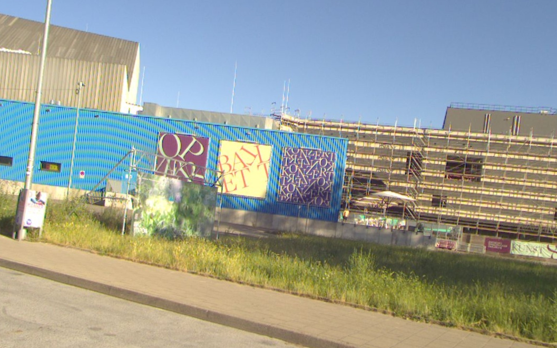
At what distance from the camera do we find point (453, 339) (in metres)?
7.08

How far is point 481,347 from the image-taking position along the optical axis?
6841 mm

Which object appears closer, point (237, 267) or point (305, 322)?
point (305, 322)

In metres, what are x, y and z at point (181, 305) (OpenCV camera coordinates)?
(-1.41, 1.84, 7.42)

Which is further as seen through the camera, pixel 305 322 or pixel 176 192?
pixel 176 192

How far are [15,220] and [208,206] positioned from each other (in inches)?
293

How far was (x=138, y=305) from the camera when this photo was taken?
770cm

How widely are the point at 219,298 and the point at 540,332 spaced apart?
4932 millimetres

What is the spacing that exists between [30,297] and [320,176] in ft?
119

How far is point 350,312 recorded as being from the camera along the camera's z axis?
27.0 feet

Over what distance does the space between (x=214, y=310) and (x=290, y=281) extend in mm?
3136

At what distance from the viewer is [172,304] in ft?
24.6

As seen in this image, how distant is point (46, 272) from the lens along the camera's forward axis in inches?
354

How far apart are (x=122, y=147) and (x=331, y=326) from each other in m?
40.3

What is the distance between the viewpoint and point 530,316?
7884 millimetres

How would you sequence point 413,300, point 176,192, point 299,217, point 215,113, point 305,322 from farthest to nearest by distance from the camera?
1. point 215,113
2. point 299,217
3. point 176,192
4. point 413,300
5. point 305,322

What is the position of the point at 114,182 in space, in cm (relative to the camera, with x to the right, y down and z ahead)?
(-1344, 76, 4269)

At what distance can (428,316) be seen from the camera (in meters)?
8.25

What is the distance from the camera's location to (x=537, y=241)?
229 feet

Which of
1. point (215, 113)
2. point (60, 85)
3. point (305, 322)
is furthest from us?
point (60, 85)

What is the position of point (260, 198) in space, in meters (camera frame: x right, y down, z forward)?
(-1.56, 2.01, 43.17)

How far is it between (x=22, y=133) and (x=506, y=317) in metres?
45.8

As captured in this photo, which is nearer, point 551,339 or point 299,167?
point 551,339
